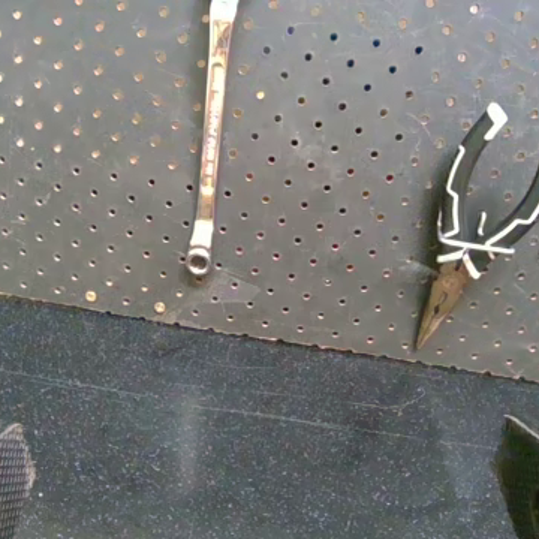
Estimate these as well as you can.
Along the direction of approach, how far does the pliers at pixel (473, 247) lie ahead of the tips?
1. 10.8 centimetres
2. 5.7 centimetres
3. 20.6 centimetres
3. 20.6 centimetres
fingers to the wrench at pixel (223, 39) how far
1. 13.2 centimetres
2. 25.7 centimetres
2. 25.7 centimetres
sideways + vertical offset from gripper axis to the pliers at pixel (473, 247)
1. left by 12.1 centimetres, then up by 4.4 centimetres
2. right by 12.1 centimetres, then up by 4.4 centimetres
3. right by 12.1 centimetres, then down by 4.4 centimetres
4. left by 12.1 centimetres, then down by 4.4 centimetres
3. right by 12.1 centimetres, then down by 4.4 centimetres
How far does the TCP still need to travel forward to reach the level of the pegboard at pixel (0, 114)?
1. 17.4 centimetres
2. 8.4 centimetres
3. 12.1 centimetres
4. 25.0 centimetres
4. 25.0 centimetres
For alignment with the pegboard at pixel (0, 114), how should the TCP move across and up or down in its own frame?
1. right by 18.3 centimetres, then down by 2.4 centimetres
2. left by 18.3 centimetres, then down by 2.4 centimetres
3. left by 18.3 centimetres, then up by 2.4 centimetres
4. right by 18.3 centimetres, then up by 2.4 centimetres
3. left by 18.3 centimetres, then up by 2.4 centimetres
